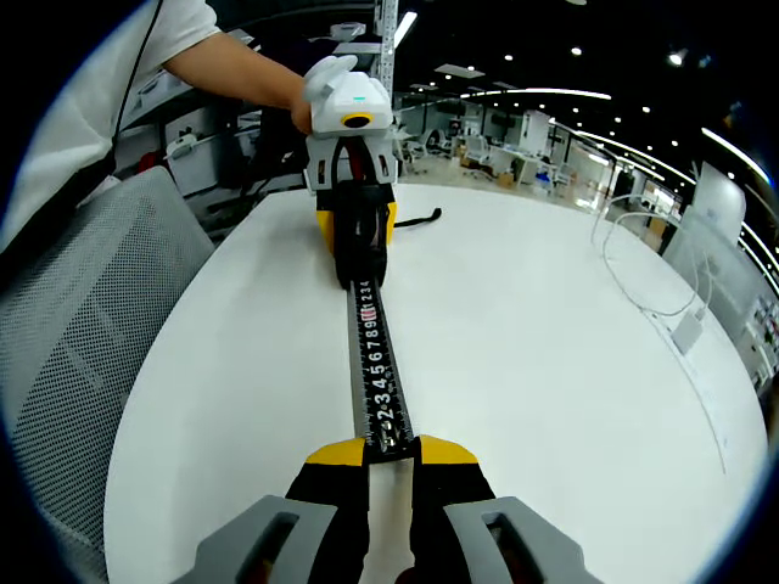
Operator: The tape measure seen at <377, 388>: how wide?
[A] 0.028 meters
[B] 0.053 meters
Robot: [A] 0.028 meters
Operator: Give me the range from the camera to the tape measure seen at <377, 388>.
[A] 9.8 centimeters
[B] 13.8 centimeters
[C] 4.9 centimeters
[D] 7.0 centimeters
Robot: [B] 13.8 centimeters
